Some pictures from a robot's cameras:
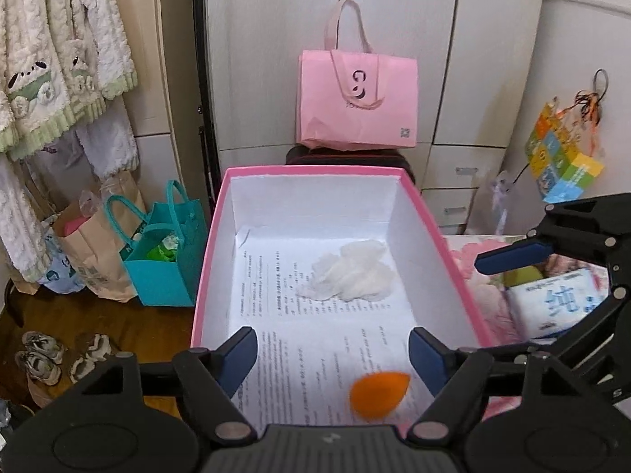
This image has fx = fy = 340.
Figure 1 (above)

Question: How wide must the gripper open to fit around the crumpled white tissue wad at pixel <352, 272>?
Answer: About 3.9 inches, judging by the image.

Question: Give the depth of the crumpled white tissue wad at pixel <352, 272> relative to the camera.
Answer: About 15.5 inches from the camera.

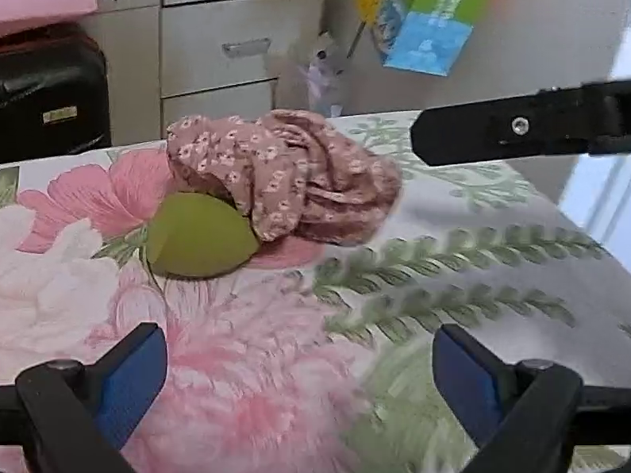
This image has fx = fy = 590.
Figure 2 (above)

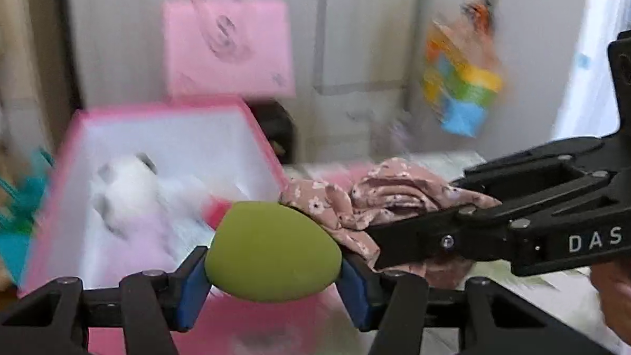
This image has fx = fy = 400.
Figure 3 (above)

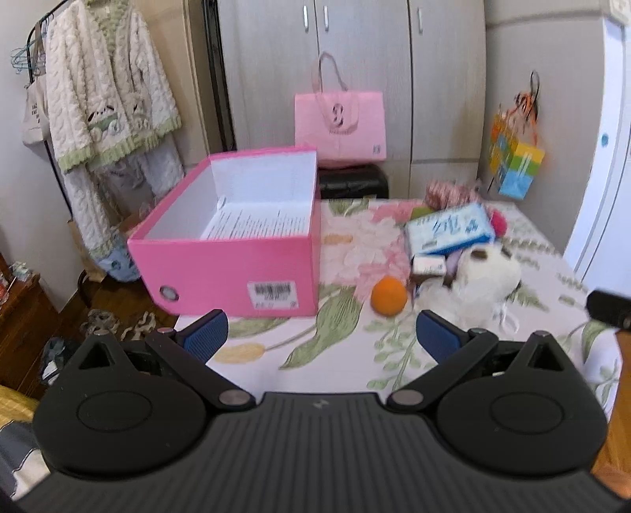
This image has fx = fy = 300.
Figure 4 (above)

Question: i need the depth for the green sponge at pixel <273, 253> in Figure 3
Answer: It's 5.1 inches away.

